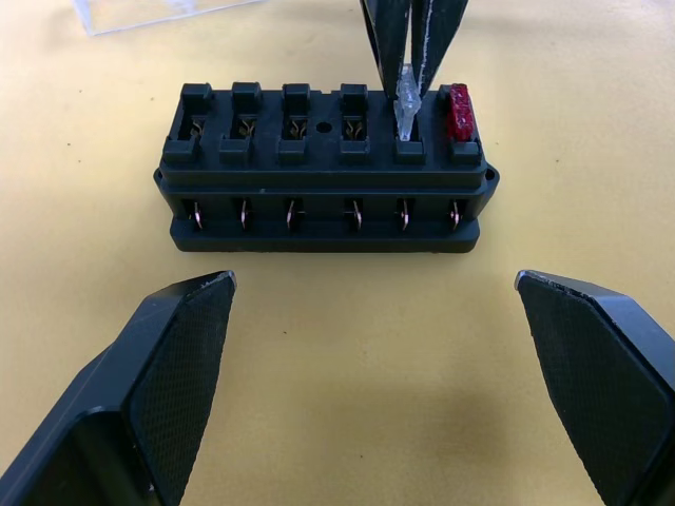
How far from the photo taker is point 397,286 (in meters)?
0.126

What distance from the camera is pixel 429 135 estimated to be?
0.123 metres

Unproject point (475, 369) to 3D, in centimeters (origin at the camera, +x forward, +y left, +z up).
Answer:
(11.0, -3.7, -3.2)

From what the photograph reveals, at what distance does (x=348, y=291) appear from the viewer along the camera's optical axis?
0.125m

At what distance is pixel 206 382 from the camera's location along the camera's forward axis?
0.081 m

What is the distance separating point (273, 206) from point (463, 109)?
0.063 meters

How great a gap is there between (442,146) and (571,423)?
78 mm

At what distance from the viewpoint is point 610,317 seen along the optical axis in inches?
2.71

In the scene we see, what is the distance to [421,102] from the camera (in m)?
0.130

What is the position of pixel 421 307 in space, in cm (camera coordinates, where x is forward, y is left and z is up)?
(12.1, -2.5, -1.7)

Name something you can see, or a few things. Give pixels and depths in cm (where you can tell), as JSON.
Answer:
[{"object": "red fuse", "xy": [459, 110], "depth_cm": 12.2}, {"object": "clear cover", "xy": [147, 12]}]

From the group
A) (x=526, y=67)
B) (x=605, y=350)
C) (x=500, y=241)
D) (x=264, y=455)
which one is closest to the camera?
(x=605, y=350)

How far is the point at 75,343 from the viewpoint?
4.57 inches

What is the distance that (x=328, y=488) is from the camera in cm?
9.6

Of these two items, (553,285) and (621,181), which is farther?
(621,181)

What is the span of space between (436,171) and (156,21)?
0.548 feet

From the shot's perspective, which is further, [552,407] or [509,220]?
[509,220]

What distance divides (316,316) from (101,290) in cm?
6.7
